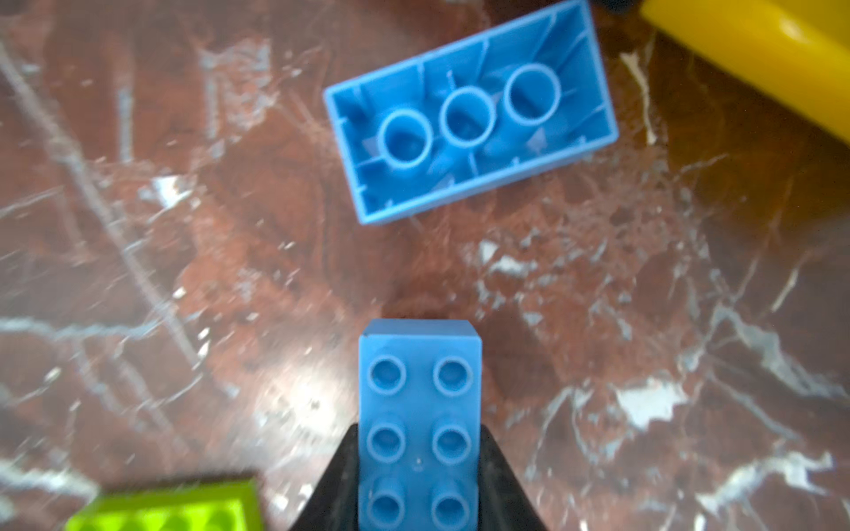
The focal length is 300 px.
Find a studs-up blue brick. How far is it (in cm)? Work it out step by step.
Location: (420, 358)
Endpoints: (359, 424), (479, 425)
Size in the image = √((479 - 359)² + (425 - 424)²) = 120 px
Real size ≈ 3.1 cm
Distance = focal length · real size / size in the image = 300 · 3.1 / 120 = 7.8 cm
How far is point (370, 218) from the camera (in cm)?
7.5
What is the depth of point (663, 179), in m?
0.09
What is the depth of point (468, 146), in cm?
7.4
